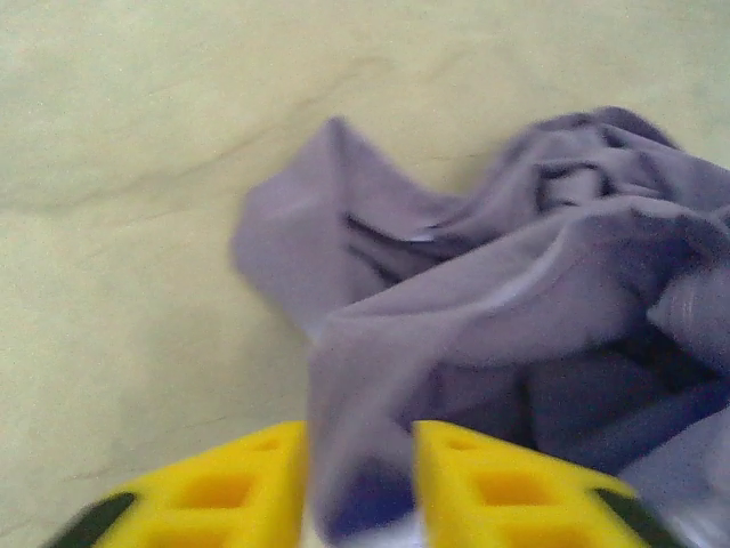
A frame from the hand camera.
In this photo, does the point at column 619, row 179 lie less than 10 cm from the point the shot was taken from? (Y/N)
N
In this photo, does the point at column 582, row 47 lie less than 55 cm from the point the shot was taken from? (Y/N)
Y
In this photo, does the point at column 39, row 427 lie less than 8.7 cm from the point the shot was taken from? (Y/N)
N
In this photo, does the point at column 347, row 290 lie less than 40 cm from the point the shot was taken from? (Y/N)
Y
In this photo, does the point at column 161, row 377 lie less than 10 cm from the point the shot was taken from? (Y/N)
N
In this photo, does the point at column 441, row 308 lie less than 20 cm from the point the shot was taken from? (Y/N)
Y
